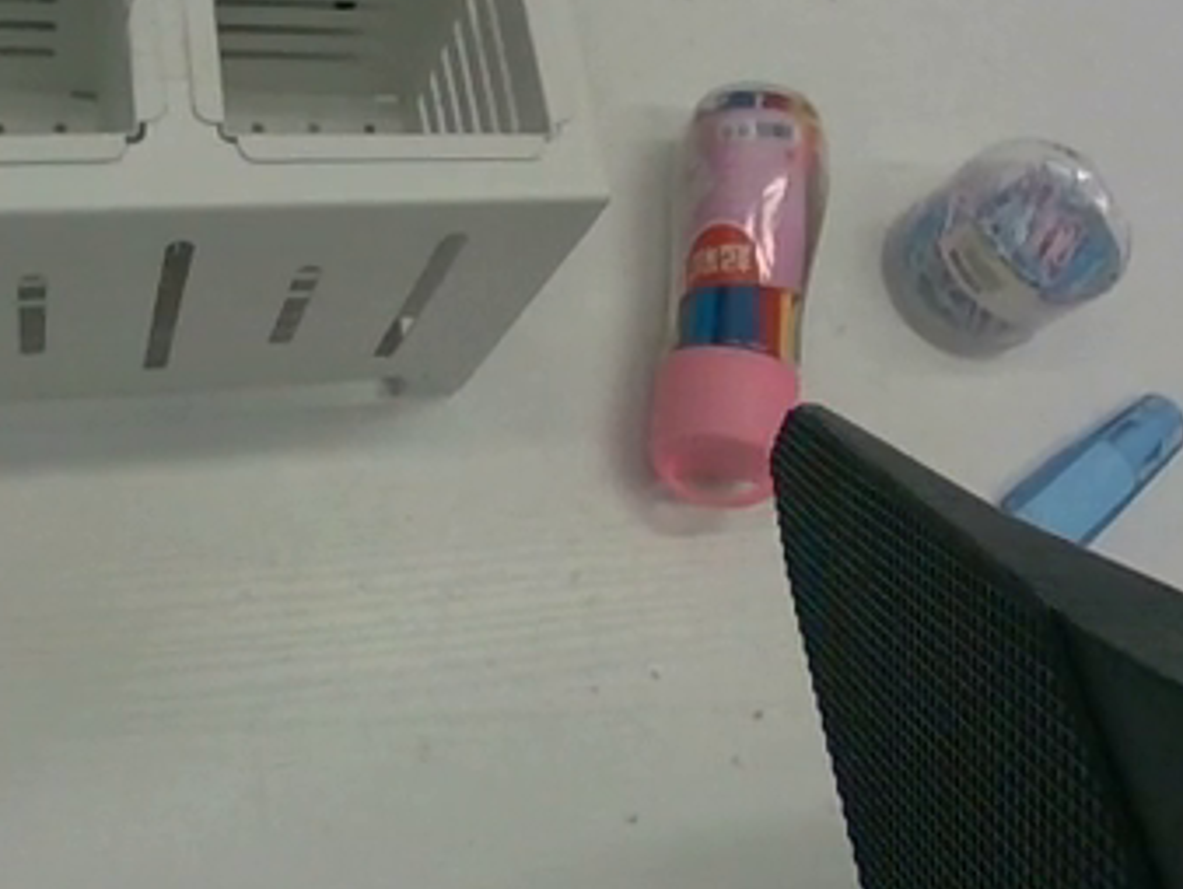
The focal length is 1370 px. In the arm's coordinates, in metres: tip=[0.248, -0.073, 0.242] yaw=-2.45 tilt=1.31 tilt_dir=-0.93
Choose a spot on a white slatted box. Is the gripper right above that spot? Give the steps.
White slatted box: at (288, 82)
Where the gripper would land: (180, 760)
Error right in the picture ≈ 0.014 m
Error up in the picture ≈ 0.187 m
Picture right, in the arm's axes = (cos(yaw), sin(yaw)) = (cos(-2.45), sin(-2.45)) = (-0.770, -0.638)
Picture up, in the arm's axes = (-sin(yaw), cos(yaw)) = (0.638, -0.770)
Move = error right × picture right + error up × picture up = 0.014 × (-0.770, -0.638) + 0.187 × (0.638, -0.770) = (0.109, -0.153) m
Goal = tip + move = (0.248, -0.073) + (0.109, -0.153) = (0.357, -0.226) m
Length of the move = √(0.109² + (-0.153)²) = 0.188 m
Lined up (within 0.02 m)? 0.188 ≥ 0.02, so no
